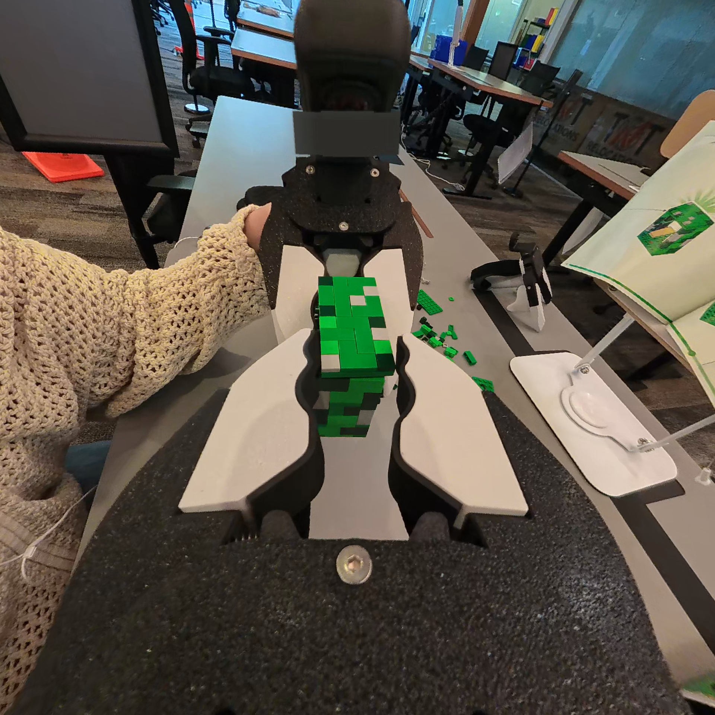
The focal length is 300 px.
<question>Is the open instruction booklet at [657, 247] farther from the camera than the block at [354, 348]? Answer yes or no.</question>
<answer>Yes</answer>
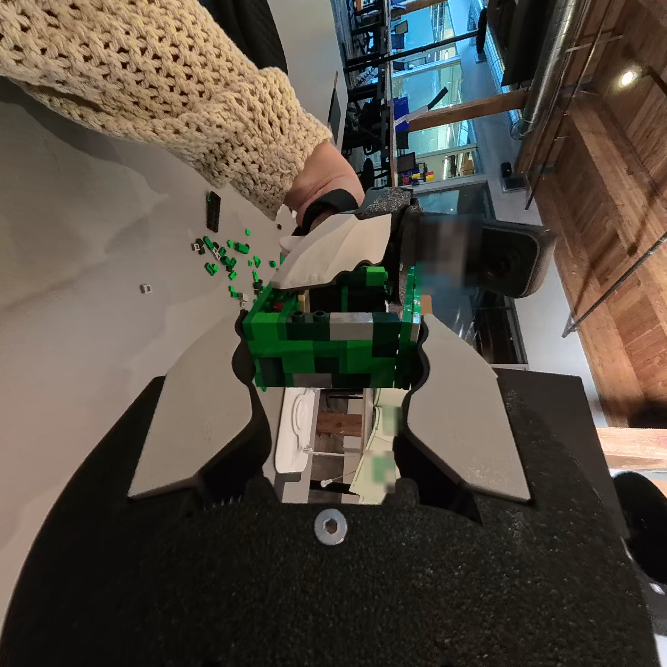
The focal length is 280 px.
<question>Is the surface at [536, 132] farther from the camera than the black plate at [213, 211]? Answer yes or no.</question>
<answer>Yes</answer>
